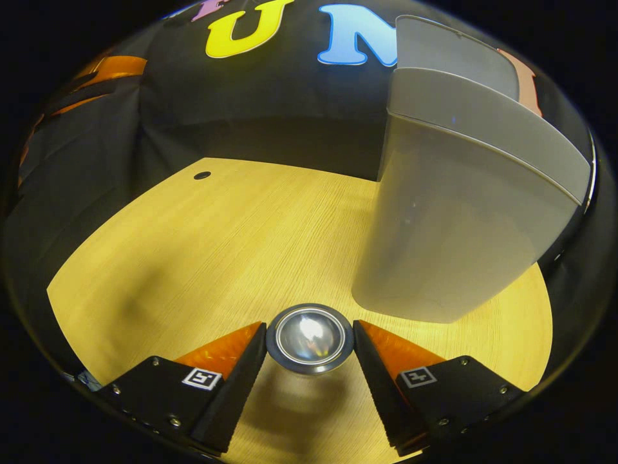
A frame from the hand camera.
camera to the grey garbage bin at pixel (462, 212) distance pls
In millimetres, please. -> 111
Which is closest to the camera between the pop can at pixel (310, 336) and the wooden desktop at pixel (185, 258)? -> pop can
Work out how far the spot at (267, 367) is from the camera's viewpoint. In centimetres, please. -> 18.9
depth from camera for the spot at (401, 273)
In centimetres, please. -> 17.7
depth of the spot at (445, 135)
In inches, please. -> 3.3
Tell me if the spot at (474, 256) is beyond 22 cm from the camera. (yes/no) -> No.
